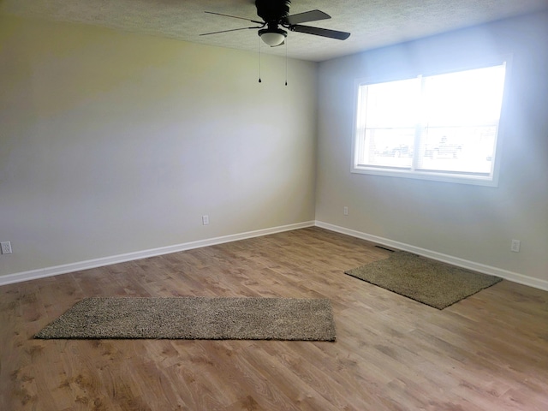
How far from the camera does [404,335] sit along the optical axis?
8.50 ft

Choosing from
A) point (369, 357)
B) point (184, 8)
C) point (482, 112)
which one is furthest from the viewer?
point (482, 112)

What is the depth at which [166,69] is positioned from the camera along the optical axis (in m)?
4.06

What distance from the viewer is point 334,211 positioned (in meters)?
5.48

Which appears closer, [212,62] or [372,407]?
[372,407]

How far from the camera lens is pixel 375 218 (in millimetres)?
4875

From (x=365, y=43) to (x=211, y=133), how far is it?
7.22 feet

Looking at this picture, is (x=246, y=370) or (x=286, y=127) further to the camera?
(x=286, y=127)

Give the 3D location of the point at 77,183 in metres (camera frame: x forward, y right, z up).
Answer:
(3.70, -2.10, 0.23)

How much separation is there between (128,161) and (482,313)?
3.85m

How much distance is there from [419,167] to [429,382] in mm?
2849

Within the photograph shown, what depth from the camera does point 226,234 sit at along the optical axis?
488 cm

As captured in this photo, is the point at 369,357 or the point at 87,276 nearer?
the point at 369,357

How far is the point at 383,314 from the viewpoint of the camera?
289 cm

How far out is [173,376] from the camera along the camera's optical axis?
2137mm

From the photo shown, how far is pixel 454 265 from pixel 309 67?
3.48 meters

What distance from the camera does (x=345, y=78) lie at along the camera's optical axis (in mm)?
5016

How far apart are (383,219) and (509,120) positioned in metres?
1.90

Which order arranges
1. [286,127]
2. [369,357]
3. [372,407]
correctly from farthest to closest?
[286,127]
[369,357]
[372,407]

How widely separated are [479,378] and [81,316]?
2914 millimetres

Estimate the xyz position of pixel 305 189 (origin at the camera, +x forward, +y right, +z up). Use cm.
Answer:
(564, 51, 26)

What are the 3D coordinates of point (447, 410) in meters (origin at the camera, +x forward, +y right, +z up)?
(1.87, 0.94, -1.11)

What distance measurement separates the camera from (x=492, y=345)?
2.45 metres
